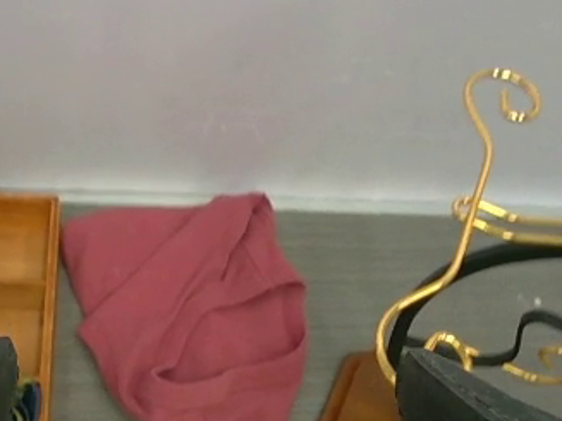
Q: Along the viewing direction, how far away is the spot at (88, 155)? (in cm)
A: 62.2
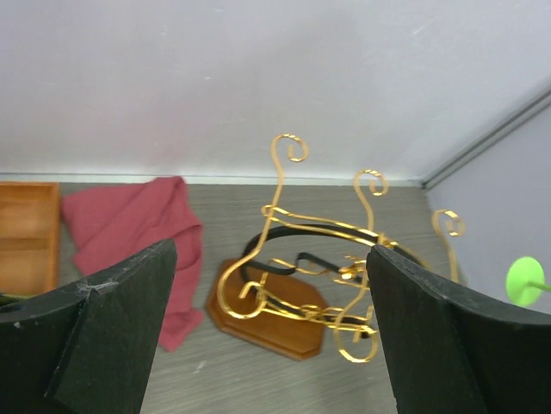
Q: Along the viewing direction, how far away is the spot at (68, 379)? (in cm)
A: 7.2
